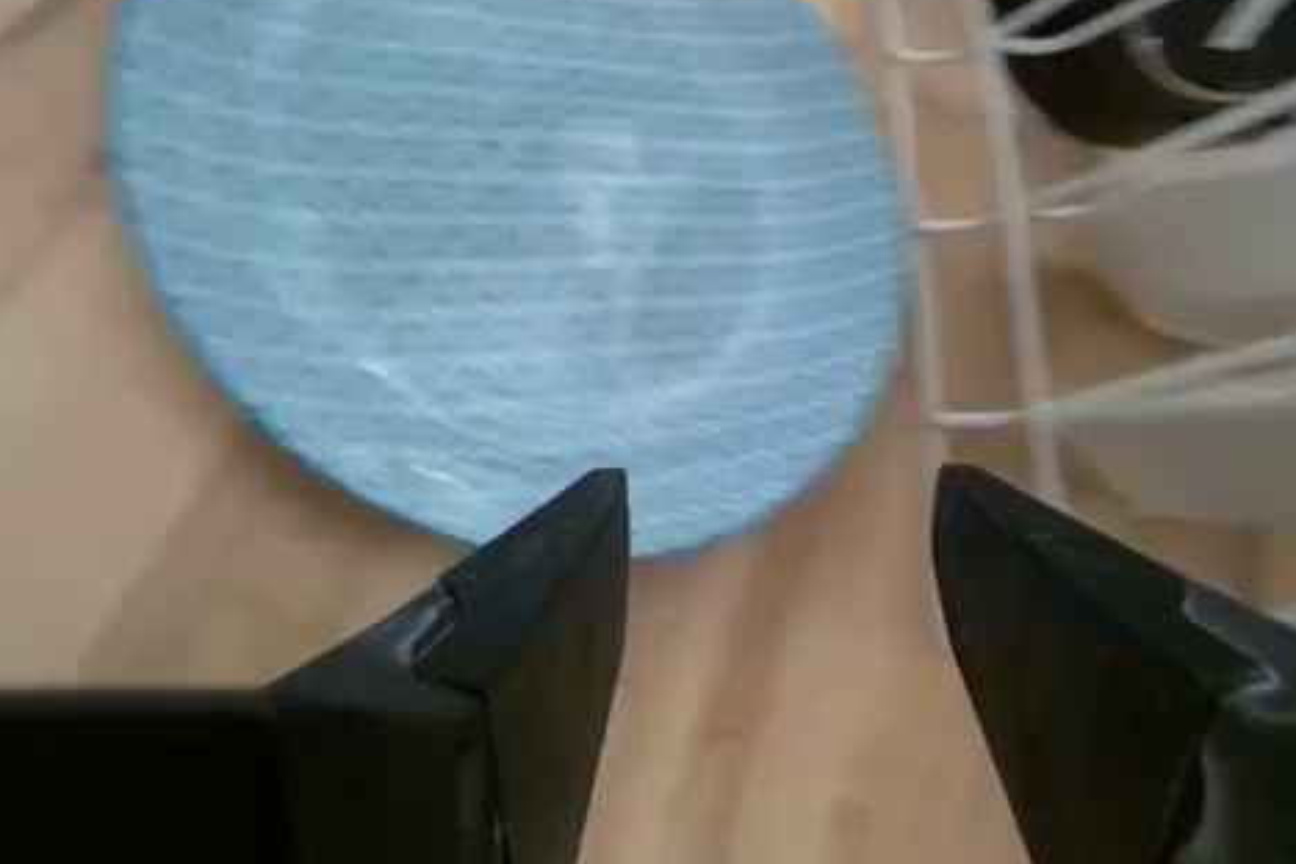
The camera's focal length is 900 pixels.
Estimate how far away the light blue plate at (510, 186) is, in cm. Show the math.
Real span ~ 21.0 cm
Opposite edges: (128, 211), (898, 211)
Apparent span = 898 - 128 = 770 px
Depth = focal length * real span / apparent span = 900 * 21.0 / 770 = 24.5 cm
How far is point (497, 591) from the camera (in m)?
0.07
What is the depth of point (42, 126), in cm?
20.6
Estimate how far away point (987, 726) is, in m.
0.09
